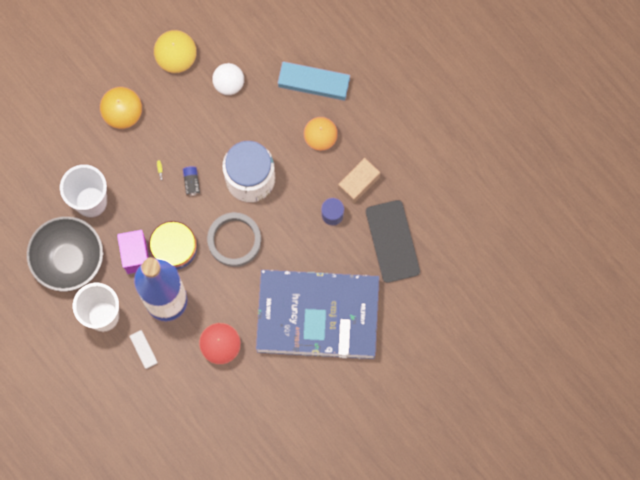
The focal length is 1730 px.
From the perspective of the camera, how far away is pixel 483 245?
3.138 m

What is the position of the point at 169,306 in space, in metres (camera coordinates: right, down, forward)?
(-0.260, 0.115, 2.985)

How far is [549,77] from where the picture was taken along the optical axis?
3.208 meters

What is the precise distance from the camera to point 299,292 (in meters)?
3.082

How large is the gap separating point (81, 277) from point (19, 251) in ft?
0.415

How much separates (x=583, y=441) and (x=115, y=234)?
92.0 centimetres

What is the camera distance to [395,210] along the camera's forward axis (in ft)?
10.314

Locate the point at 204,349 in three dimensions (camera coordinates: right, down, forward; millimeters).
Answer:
(-203, 193, 3041)

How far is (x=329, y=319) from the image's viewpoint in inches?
120.94

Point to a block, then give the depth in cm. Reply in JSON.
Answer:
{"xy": [143, 349], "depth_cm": 308.5}

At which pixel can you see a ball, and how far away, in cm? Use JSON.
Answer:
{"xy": [228, 79], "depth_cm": 314.9}

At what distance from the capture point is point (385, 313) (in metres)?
3.111

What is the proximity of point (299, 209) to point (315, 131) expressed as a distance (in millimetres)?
146

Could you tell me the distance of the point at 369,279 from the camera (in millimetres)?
3088

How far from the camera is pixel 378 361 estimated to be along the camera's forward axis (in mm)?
3092

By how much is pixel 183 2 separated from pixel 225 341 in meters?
0.663
